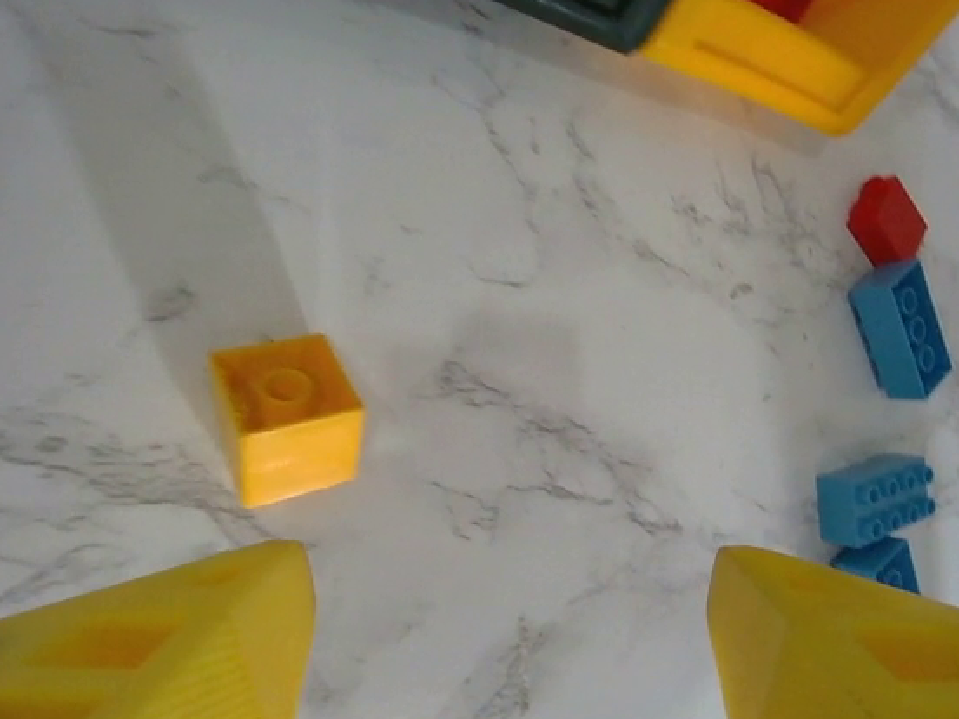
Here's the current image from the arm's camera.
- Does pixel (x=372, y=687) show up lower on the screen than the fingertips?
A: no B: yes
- B
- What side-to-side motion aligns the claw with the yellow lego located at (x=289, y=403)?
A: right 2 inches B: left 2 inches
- B
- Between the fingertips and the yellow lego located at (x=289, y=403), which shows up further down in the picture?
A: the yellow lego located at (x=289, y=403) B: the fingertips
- B
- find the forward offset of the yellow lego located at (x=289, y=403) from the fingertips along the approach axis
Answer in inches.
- 3 inches
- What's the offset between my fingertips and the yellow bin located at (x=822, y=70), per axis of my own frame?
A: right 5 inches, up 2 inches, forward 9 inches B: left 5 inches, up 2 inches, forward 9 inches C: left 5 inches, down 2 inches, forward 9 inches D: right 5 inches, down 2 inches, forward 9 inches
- A
